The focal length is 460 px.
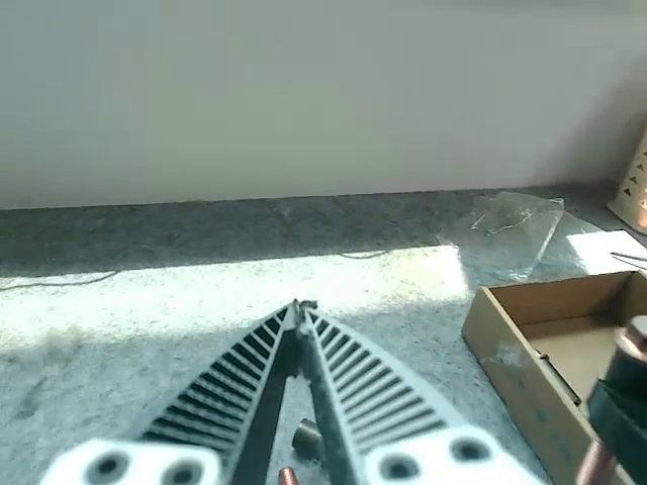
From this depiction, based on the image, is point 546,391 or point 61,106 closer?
point 546,391

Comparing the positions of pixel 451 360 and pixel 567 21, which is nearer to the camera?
pixel 451 360

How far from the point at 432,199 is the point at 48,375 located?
0.41m

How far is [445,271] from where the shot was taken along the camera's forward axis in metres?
0.42

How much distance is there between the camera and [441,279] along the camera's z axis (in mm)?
416

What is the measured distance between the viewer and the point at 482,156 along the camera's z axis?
1.758 feet

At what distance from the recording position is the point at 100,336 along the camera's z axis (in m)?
0.32

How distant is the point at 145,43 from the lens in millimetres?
377

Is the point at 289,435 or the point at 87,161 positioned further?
the point at 87,161

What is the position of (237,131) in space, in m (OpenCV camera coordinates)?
(-0.084, -0.107, 0.442)

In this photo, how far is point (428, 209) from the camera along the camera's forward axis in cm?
51.2

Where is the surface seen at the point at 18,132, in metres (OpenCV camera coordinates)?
(-0.263, -0.094, 0.393)

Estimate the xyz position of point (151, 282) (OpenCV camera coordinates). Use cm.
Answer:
(-14.1, 3.3, 37.3)

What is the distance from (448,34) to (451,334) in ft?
0.93

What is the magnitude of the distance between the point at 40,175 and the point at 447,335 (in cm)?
38.6

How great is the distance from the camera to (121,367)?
305 millimetres

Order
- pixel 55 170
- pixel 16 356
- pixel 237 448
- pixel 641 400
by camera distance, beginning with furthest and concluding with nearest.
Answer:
pixel 55 170 > pixel 16 356 > pixel 641 400 > pixel 237 448

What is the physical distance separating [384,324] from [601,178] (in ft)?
1.42

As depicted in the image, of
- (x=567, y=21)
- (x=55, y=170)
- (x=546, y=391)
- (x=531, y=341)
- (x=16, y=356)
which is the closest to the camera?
(x=546, y=391)

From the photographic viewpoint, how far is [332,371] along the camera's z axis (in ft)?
0.34

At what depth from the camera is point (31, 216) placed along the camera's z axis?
42.4cm

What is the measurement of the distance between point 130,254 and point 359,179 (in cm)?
25.0
